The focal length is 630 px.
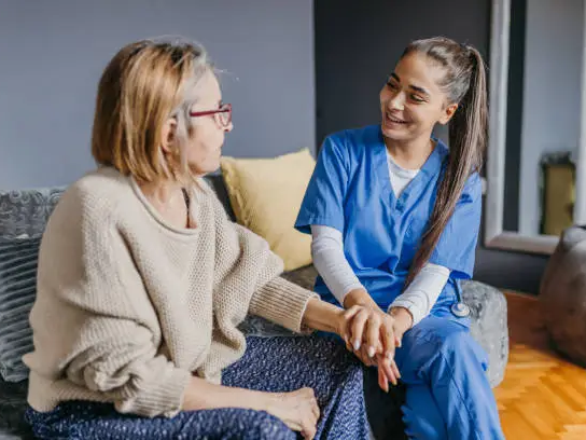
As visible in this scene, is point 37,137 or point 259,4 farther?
point 259,4

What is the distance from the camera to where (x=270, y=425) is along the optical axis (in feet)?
3.09

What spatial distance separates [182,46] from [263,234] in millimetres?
1258

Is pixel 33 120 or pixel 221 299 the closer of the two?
pixel 221 299

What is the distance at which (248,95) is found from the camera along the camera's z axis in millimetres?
2697

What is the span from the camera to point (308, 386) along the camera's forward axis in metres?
1.18

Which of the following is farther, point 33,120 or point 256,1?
point 256,1

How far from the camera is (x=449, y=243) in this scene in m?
1.49

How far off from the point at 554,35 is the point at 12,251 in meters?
2.44

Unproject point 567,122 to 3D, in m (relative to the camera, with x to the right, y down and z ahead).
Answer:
(1.22, -0.44, 2.81)

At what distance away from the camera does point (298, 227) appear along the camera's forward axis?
1.55 meters

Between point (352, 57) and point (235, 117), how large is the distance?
1.37 metres

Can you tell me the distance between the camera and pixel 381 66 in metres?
3.63

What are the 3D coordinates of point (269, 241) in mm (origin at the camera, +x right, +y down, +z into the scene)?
(-82, 74, 2234)

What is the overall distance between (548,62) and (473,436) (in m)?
2.16

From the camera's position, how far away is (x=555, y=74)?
284 cm

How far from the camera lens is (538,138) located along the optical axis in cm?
296

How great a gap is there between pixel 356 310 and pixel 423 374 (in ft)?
0.64

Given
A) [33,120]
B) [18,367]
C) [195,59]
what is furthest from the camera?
[33,120]

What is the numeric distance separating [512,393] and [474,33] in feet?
5.94

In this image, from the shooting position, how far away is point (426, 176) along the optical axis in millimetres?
1544

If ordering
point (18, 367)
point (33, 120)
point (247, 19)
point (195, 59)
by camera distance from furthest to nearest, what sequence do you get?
point (247, 19), point (33, 120), point (18, 367), point (195, 59)

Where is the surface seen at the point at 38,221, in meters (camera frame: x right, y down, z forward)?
(-0.68, 0.00, 1.70)
